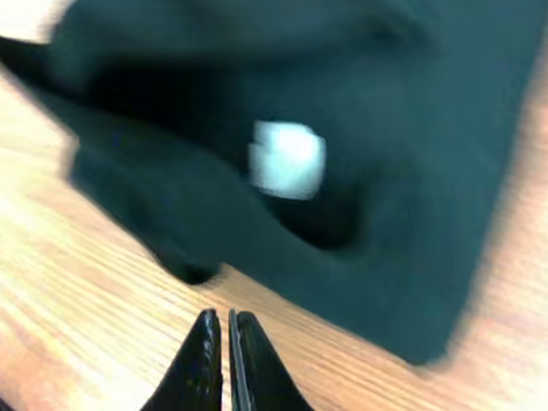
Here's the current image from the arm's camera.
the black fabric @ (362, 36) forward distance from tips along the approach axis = 13 centimeters
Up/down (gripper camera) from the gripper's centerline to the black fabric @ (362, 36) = Up
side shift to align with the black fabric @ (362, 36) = Right 6 centimeters
